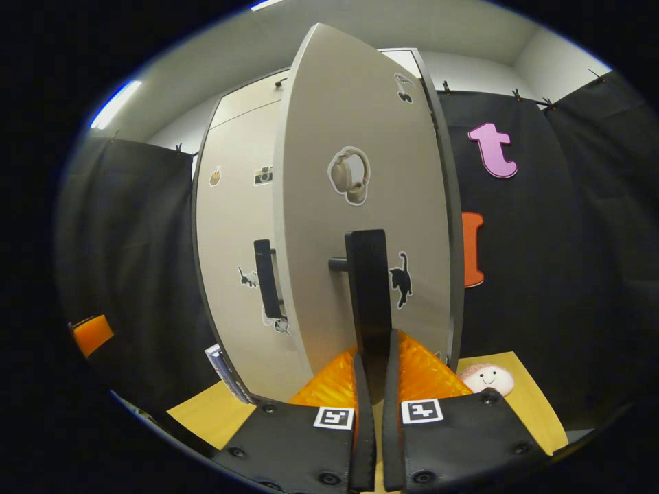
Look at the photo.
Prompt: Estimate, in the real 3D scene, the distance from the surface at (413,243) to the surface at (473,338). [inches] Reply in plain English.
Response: The distance of the surface at (413,243) from the surface at (473,338) is about 32 inches.

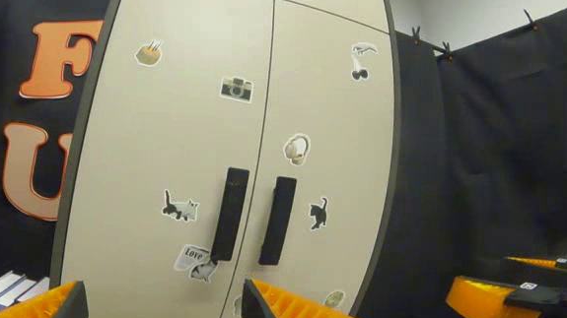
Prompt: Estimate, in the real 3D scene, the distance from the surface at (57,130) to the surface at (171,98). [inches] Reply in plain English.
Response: The distance of the surface at (57,130) from the surface at (171,98) is about 23 inches.

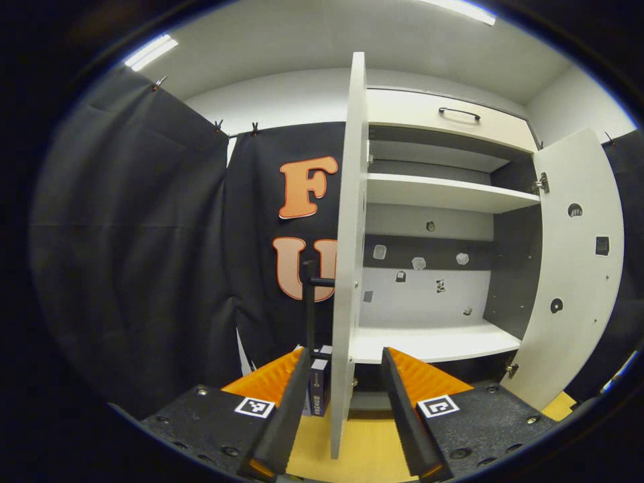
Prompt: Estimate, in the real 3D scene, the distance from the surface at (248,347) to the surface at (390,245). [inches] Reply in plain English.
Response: The distance of the surface at (248,347) from the surface at (390,245) is about 37 inches.

